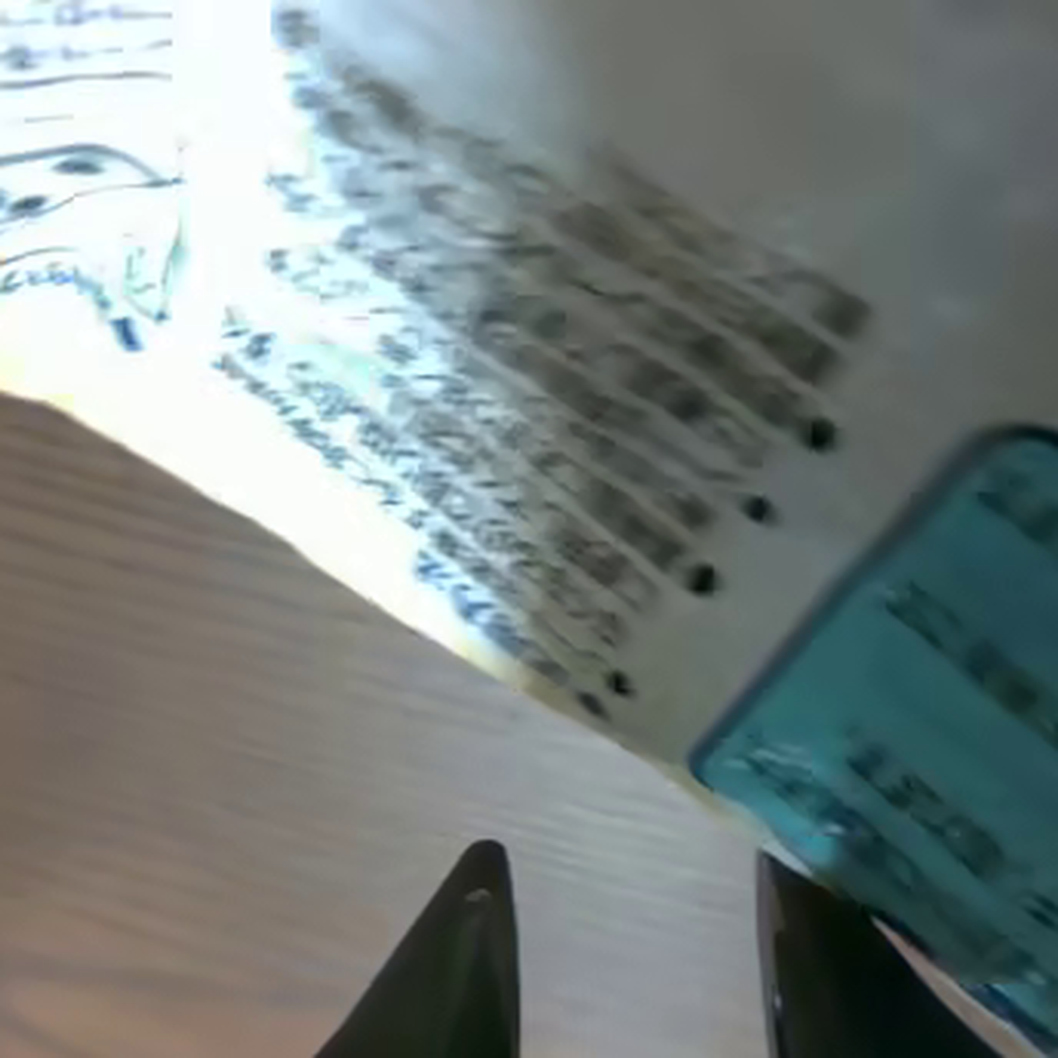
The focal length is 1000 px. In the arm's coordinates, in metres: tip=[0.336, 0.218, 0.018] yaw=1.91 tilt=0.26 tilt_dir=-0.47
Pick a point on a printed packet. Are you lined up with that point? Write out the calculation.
Printed packet: at (524, 339)
Going straight down, the gripper lands at: (647, 730)
Offset right in the picture ≈ -0.012 m
Offset up in the picture ≈ 0.047 m
Picture right, in the arm's axes = (cos(yaw), sin(yaw)) = (cos(1.91), sin(1.91)) = (-0.333, 0.943)
Picture up, in the arm's axes = (-sin(yaw), cos(yaw)) = (-0.943, -0.333)
Move = offset right × picture right + offset up × picture up = -0.012 × (-0.333, 0.943) + 0.047 × (-0.943, -0.333) = (-0.040, -0.027) m
Goal = tip + move = (0.336, 0.218) + (-0.040, -0.027) = (0.296, 0.191) m
Length of the move = √((-0.040)² + (-0.027)²) = 0.048 m
Lined up (within 0.02 m)? 0.048 ≥ 0.02, so no
